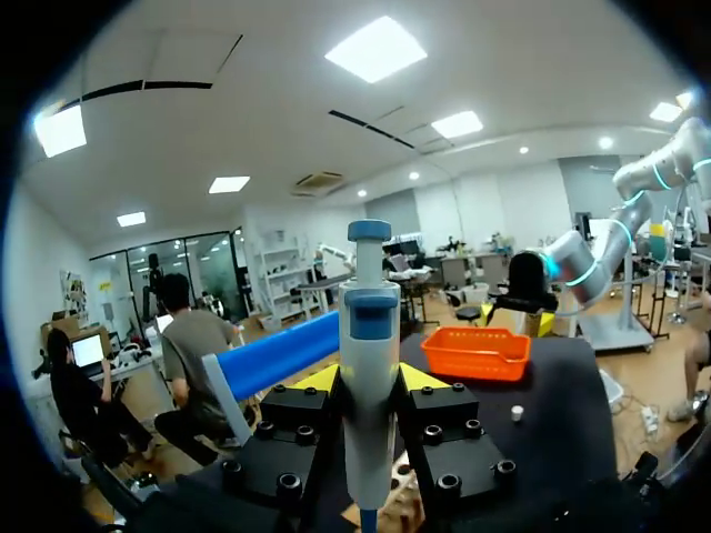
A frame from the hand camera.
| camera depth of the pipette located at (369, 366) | 0.09 metres |
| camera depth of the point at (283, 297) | 4.58 metres |
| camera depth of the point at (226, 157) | 2.29 metres |
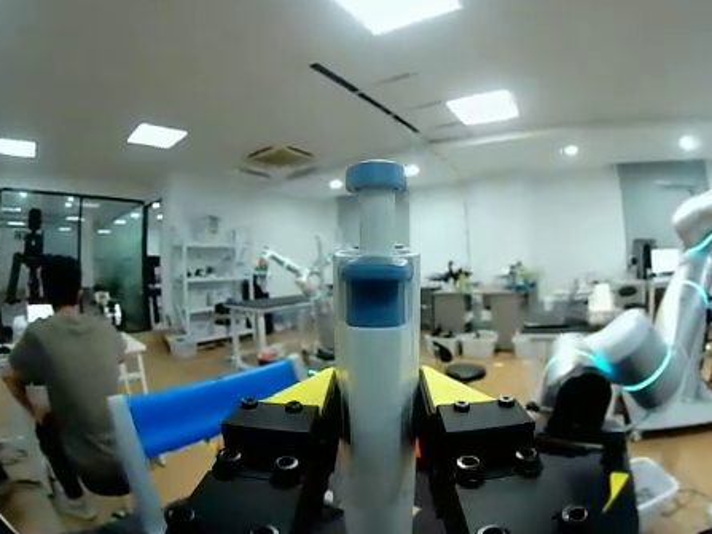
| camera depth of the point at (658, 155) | 3.18 metres |
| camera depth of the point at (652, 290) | 3.35 metres |
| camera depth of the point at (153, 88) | 2.19 metres |
